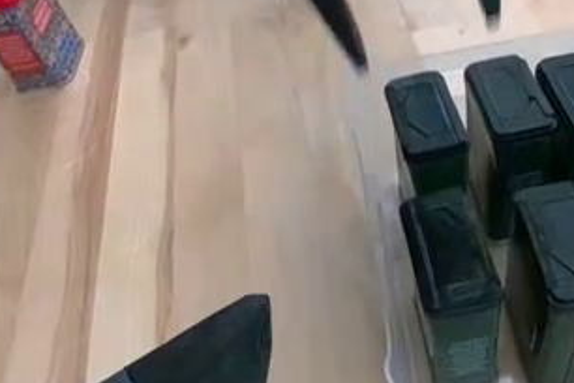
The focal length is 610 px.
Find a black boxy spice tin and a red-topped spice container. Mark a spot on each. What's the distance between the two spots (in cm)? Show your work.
Black boxy spice tin: at (449, 250), depth: about 24.0 cm
Red-topped spice container: at (12, 10), depth: about 43.2 cm
Gap in the image plane: about 32.9 cm
Depth gap = 43.2 - 24.0 = 19.2 cm
Distance = sqrt(gap in the image plane^2 + depth gap^2) = sqrt(32.9^2 + 19.2^2) = 38.1 cm
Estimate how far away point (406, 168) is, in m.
0.289
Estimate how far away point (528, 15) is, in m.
0.467
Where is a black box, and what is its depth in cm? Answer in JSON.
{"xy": [511, 115], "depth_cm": 28.2}
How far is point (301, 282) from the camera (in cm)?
34.4
